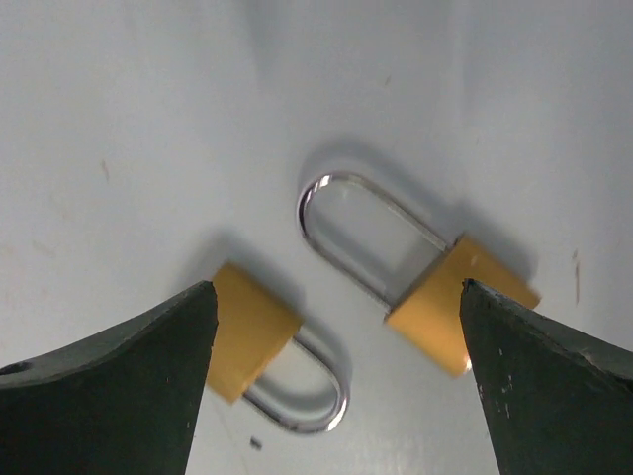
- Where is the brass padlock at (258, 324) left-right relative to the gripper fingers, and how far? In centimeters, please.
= 4.0 left
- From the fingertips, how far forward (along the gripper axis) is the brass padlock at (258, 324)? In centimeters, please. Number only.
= 2.0
